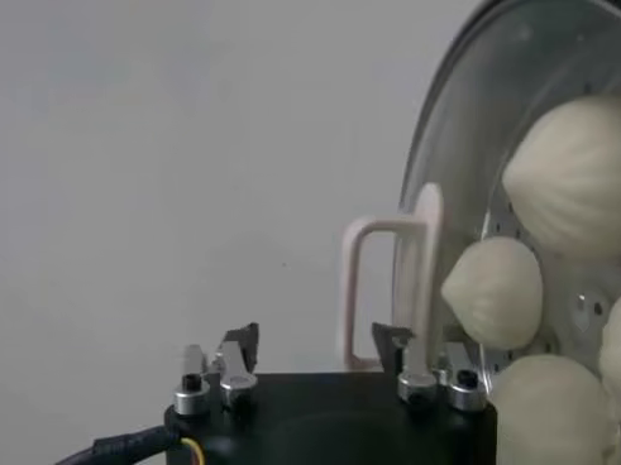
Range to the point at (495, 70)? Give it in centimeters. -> Its depth is about 25.7 cm.
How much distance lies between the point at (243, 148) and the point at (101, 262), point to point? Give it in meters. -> Somewhere around 0.248 m.
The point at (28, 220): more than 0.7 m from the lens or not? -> no
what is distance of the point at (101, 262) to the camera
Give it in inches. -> About 21.8 in.
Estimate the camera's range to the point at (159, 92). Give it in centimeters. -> It's 52.3 cm away.
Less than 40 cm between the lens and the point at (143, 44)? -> no
